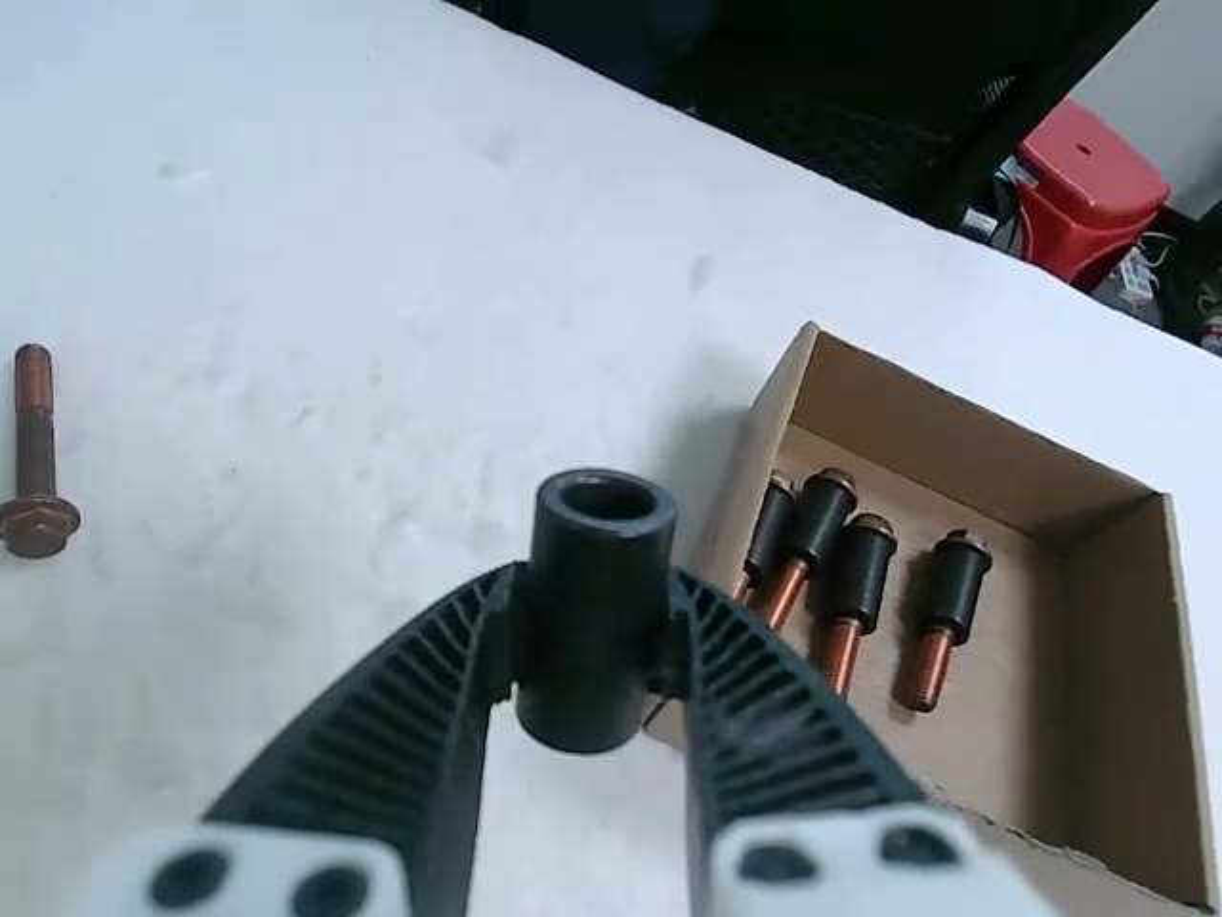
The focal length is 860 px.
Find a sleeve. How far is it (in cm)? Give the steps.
Pixel: (602, 606)
Edges: (597, 469), (597, 753)
Apparent span = 753 − 469 = 284 px
True span ≈ 4.3 cm
Distance from the camera = focal length × true span / apparent span = 860 × 4.3 / 284 = 13.0 cm
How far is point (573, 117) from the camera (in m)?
0.432
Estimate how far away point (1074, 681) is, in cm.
30.9
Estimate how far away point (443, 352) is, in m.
0.323
